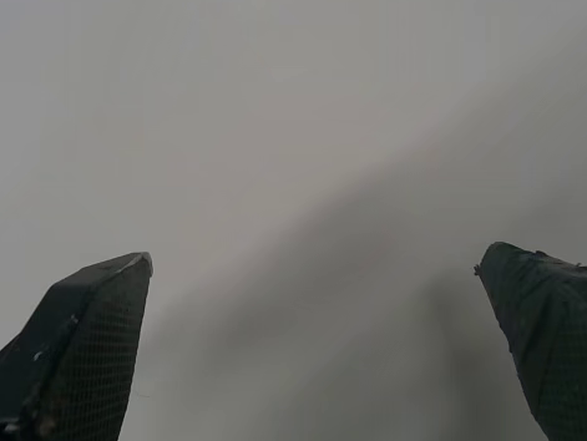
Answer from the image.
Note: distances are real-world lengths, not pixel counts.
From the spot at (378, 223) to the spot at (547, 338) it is 65 millimeters.
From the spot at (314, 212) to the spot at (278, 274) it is 22 millimeters.
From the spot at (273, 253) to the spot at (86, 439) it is 82 millimeters.
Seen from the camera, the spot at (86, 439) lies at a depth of 66 millimeters.
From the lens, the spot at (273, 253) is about 142 millimeters away.
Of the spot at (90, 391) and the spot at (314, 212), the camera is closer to the spot at (90, 391).
